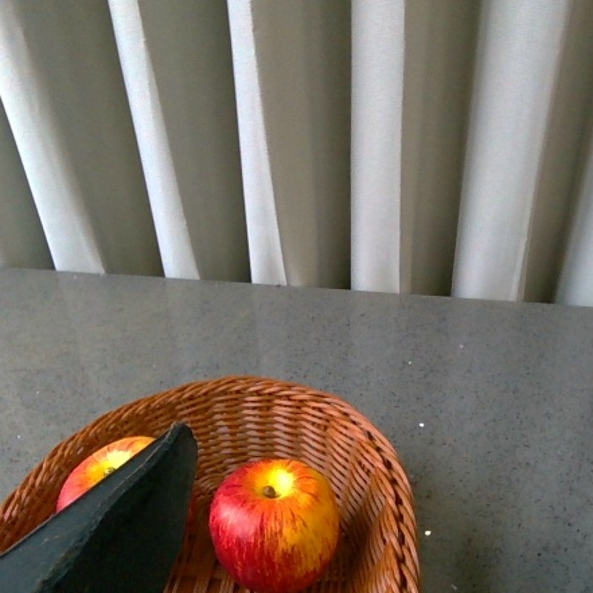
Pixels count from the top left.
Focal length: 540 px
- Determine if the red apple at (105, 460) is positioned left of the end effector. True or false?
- true
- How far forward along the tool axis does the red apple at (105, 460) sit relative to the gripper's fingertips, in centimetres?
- ~16.6 cm
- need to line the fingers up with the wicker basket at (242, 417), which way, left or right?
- left
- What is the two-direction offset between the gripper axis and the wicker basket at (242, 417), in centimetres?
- left by 9.7 cm / down by 19.1 cm
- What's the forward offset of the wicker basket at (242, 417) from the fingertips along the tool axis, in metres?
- ~0.241 m
